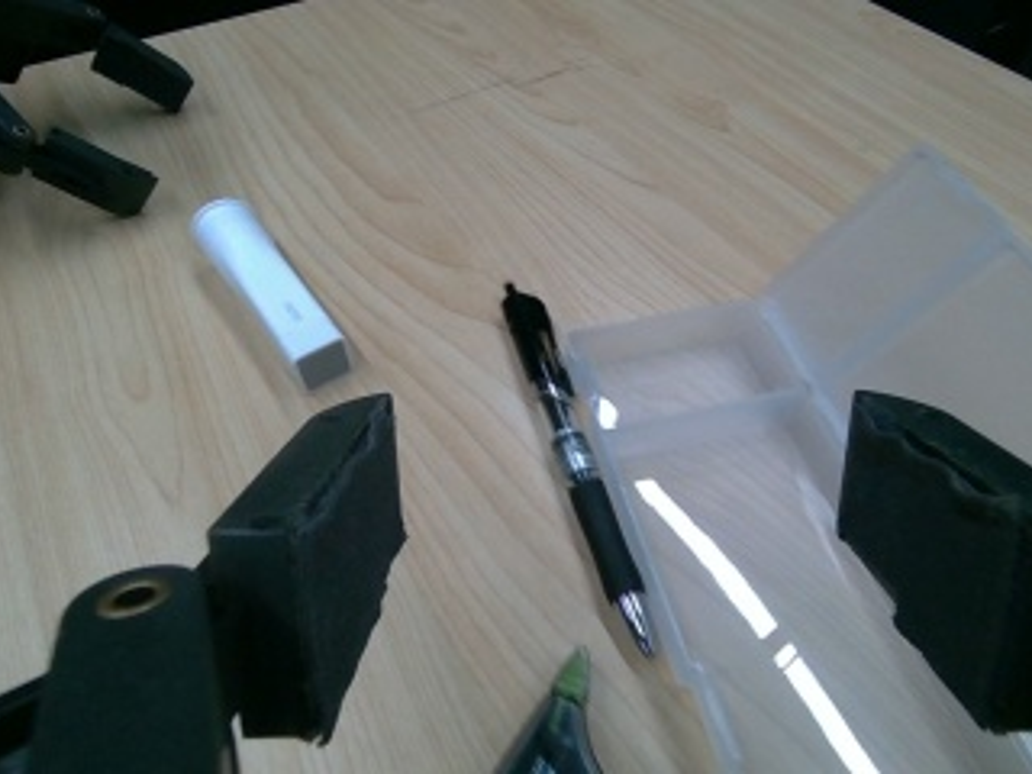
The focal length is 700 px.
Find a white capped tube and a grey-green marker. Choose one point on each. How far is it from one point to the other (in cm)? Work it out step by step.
White capped tube: at (266, 291), depth ≈ 24.8 cm
Grey-green marker: at (556, 727), depth ≈ 17.0 cm
Gap across the image ≈ 15.6 cm
Depth gap = 24.8 - 17.0 = 7.8 cm
Straight-line distance = sqrt(gap across the image^2 + depth gap^2) = sqrt(15.6^2 + 7.8^2) = 17.4 cm
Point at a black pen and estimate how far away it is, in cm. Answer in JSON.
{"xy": [578, 453], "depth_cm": 22.4}
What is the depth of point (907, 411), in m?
0.09
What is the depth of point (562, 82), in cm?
38.3
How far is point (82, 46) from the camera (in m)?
0.32
